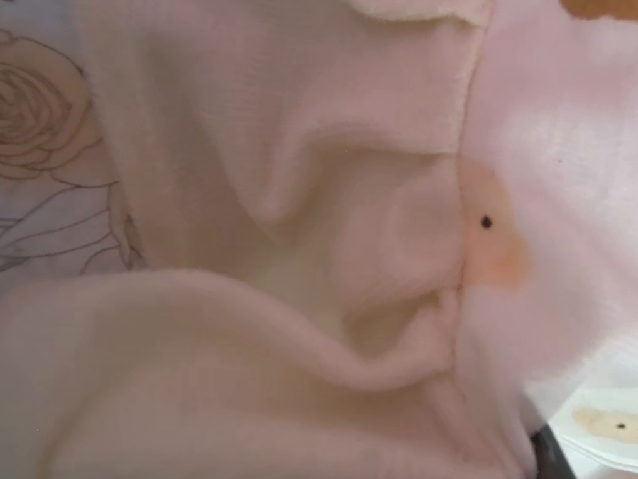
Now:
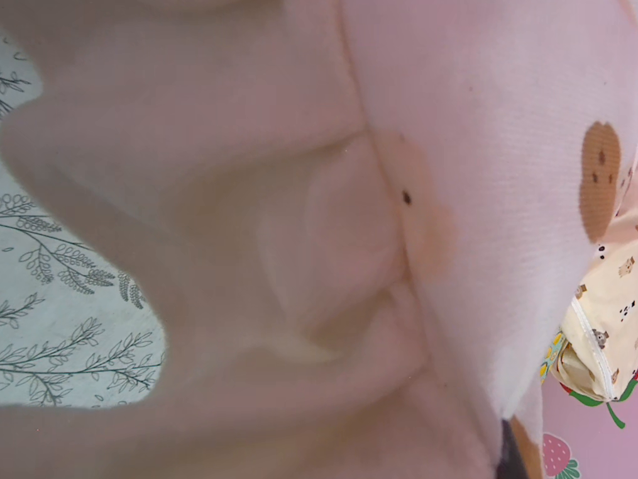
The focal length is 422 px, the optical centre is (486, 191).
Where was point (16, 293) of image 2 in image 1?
out of view
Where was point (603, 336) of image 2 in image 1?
out of view
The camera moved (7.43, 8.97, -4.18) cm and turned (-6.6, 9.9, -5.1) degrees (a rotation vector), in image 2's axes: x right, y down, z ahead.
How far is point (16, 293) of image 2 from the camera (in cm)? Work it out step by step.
In image 1: out of view, so can't triangulate
Depth ≈ 17.8 cm
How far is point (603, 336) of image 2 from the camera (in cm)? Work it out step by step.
In image 1: out of view, so can't triangulate
Depth ≈ 58.5 cm
